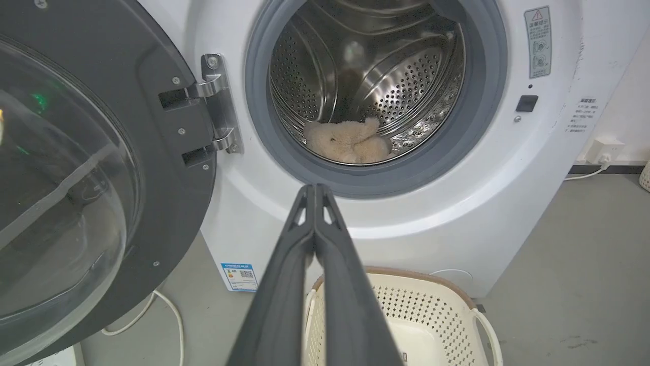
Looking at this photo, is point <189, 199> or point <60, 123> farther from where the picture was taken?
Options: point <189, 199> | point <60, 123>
point <189, 199>
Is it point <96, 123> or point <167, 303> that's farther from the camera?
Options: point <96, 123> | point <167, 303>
point <167, 303>
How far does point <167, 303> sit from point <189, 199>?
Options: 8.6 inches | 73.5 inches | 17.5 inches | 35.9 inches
17.5 inches
